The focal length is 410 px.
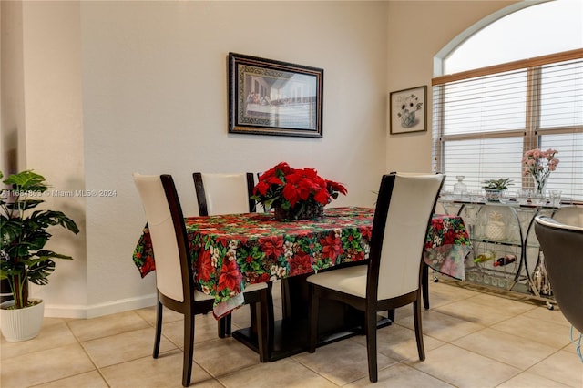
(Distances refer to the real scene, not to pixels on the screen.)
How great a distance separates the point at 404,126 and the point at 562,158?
1624 millimetres

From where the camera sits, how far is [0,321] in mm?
2549

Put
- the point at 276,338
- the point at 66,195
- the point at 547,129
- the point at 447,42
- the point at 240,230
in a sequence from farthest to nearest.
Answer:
the point at 447,42 > the point at 547,129 > the point at 66,195 > the point at 276,338 > the point at 240,230

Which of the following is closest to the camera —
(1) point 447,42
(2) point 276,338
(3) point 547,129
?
(2) point 276,338

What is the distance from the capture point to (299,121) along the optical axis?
13.4 ft

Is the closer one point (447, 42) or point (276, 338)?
point (276, 338)

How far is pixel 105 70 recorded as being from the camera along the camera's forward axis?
9.91 ft

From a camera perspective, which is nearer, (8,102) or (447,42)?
(8,102)

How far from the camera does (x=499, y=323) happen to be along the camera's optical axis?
2.84 metres

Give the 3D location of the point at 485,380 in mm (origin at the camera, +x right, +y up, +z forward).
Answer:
(964, -927, 2062)

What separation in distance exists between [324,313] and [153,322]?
123cm

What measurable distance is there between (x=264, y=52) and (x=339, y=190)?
188 centimetres

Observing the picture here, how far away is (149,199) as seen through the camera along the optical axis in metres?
2.04

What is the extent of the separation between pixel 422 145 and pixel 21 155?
3.73 meters

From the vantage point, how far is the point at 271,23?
387cm

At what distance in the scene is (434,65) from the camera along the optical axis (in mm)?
4359

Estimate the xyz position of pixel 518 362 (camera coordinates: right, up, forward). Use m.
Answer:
(1.24, -0.92, 2.27)

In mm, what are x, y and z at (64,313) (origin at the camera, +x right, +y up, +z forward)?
(-1648, -868, 3004)

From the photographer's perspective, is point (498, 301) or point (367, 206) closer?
point (498, 301)

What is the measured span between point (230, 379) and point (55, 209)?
1878 millimetres

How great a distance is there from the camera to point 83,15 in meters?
2.91

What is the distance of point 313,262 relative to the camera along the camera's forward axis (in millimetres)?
2023

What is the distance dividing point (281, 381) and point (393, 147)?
338 cm
